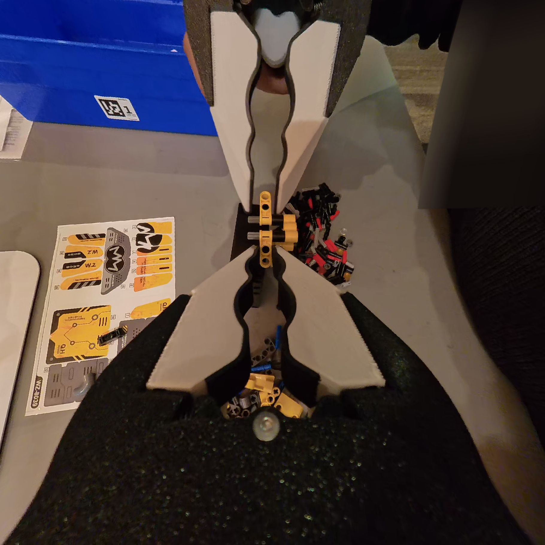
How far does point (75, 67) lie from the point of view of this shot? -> About 24.7 centimeters
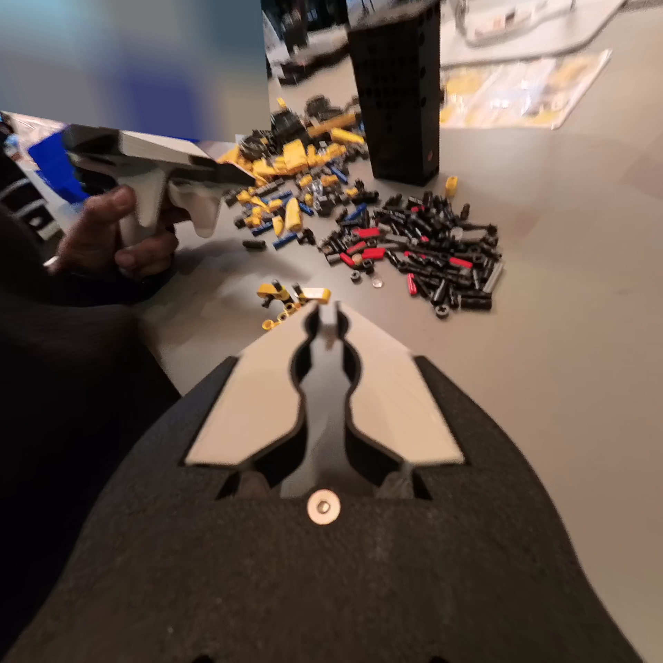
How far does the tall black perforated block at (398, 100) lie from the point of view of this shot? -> About 19.8 centimeters
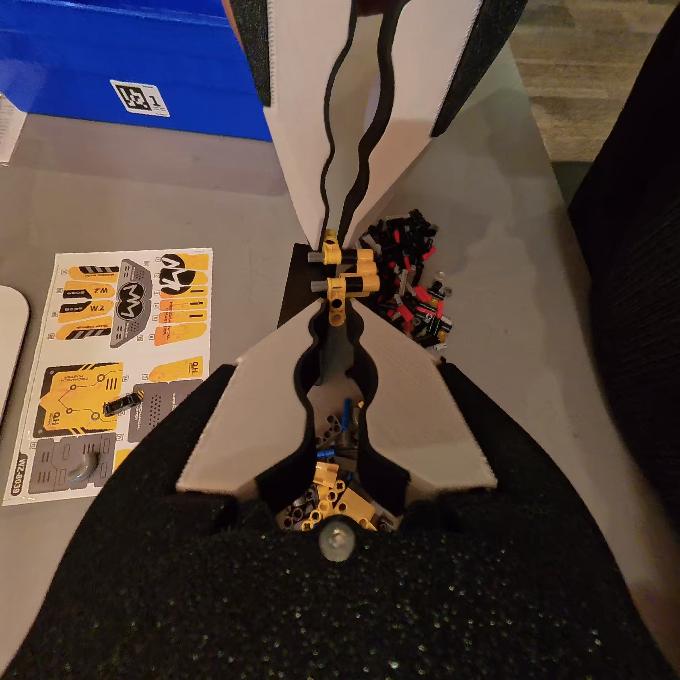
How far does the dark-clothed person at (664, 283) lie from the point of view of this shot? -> About 20.3 centimeters
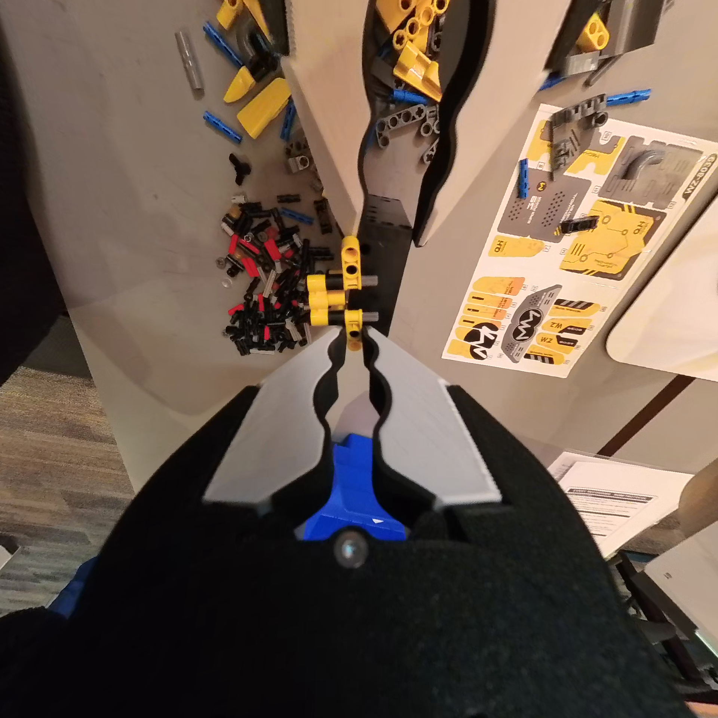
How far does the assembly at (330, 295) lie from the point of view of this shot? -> About 14.0 centimeters
